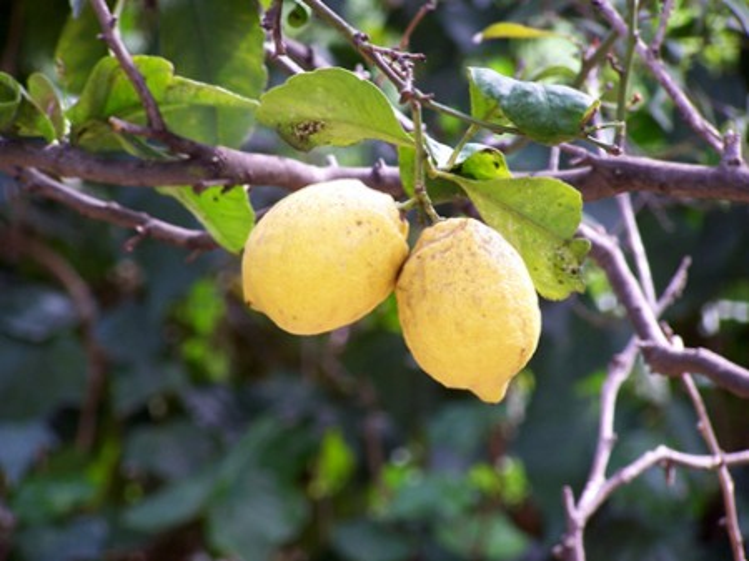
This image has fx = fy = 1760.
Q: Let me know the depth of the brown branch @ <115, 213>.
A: Roughly 0.901 m
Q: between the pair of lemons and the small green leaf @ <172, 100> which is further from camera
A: The small green leaf
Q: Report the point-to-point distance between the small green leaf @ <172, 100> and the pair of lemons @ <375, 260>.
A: Roughly 0.180 m
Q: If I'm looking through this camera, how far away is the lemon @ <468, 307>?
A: Roughly 0.721 m
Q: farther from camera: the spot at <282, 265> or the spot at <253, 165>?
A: The spot at <253, 165>
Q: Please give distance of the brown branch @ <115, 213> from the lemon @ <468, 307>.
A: Roughly 0.253 m
